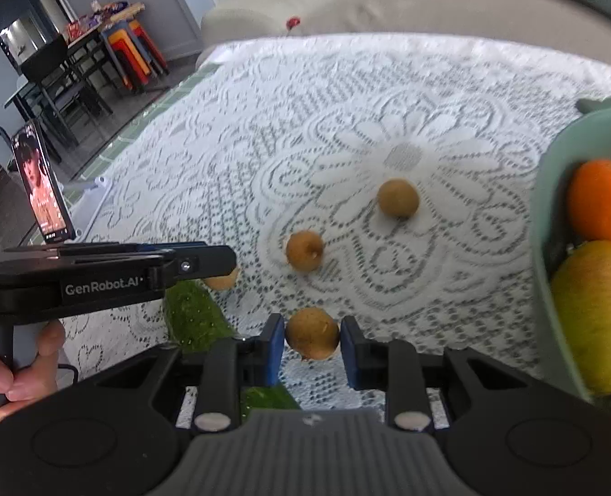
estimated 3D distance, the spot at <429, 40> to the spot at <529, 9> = 24 cm
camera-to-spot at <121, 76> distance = 226 cm
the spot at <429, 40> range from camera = 38 cm
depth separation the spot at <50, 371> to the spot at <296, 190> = 14 cm
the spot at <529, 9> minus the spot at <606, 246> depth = 27 cm
